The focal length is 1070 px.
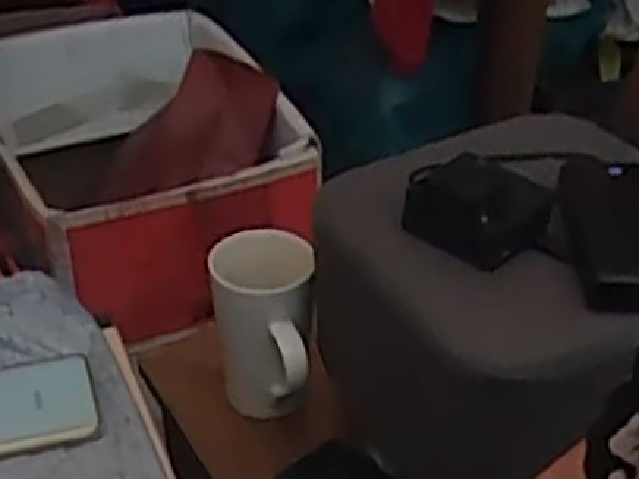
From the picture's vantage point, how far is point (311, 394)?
87.7 cm

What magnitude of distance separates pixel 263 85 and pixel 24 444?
1.042 meters

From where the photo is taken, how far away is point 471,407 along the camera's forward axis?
68.3cm

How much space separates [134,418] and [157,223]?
0.641 meters

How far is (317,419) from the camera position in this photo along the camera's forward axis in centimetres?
89.0

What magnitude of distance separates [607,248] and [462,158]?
13.5 cm

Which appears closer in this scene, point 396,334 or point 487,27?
point 396,334

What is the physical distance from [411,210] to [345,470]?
8.88 inches

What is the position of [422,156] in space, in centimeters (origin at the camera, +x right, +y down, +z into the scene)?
(7.7, -6.2, 81.9)

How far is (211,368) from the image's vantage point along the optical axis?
0.949 m

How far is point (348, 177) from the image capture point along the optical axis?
32.18 inches

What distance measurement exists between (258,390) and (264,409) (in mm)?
22

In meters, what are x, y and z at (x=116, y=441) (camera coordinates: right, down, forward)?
(-0.121, 0.121, 0.627)

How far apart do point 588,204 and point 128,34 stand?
44.55 inches

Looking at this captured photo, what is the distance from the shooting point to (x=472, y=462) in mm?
697

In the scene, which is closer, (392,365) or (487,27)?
(392,365)

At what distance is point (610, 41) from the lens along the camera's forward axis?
2081 mm

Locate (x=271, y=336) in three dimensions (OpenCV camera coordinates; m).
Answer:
(-0.038, 0.078, 0.854)

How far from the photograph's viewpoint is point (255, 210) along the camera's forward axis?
4.464 feet

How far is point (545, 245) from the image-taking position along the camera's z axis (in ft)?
2.532
